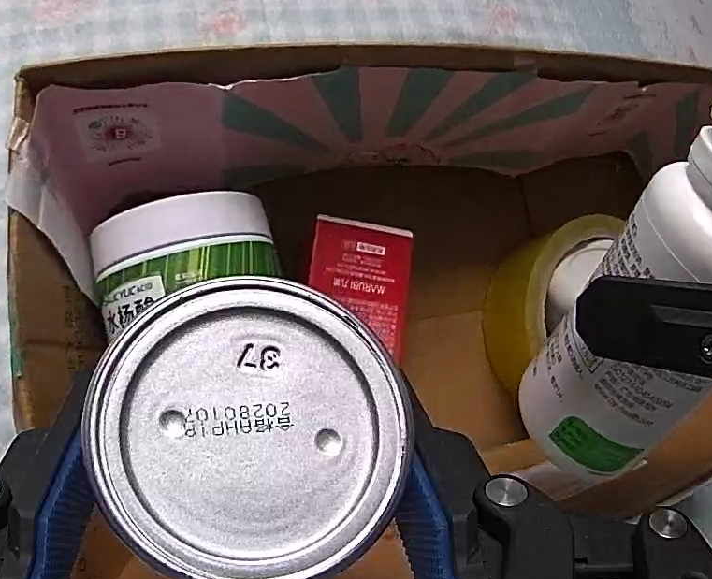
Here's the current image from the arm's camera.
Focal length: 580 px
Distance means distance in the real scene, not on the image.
As the crow flies, the spot at (543, 50) to the spot at (541, 342) is 120 millimetres.
In the real scene, the spot at (350, 46) and the spot at (508, 515) are separated by 147 millimetres, point to point.
Seen from the camera, the spot at (228, 50) lies at a depth of 161 millimetres.
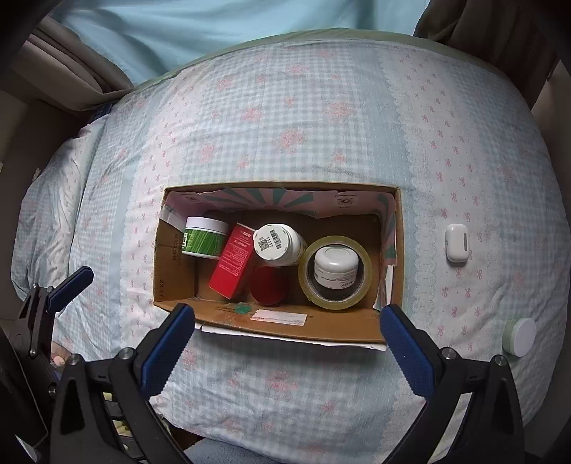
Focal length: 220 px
As the crow flies, the spot at (438, 360) to the spot at (374, 90) is 446 millimetres.
In the real scene, the spot at (185, 112) and the spot at (205, 296) are separated by 433 millimetres, point to point.
Seen from the camera, the spot at (123, 153) lies at a depth of 475 millimetres.
